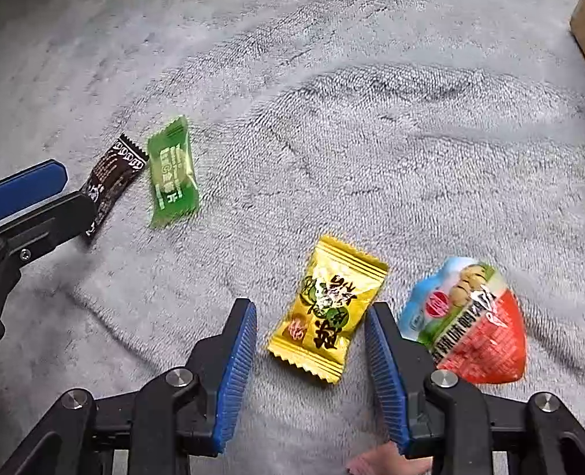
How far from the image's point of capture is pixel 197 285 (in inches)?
5.67

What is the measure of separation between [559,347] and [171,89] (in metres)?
0.217

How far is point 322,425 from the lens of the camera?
0.122 meters

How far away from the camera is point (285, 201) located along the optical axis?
0.468 ft

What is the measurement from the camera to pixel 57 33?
21.9cm

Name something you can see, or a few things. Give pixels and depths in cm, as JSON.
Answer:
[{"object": "carpet", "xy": [335, 97], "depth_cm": 14.7}, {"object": "yellow packet", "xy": [326, 308], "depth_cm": 12.3}]

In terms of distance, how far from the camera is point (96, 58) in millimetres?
194

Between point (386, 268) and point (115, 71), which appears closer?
point (386, 268)

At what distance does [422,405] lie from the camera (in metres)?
0.068

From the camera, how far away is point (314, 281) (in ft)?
0.413

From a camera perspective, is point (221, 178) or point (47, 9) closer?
point (221, 178)

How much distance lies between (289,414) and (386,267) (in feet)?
0.221

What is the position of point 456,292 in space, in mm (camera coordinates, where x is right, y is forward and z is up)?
(53, 106, -18)

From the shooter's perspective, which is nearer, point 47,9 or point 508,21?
point 508,21

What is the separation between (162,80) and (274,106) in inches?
2.82

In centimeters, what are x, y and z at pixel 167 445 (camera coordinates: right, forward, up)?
(-2.4, 5.8, -4.1)

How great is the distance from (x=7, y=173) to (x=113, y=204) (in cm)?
12.7

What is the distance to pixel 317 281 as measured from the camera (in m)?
0.126
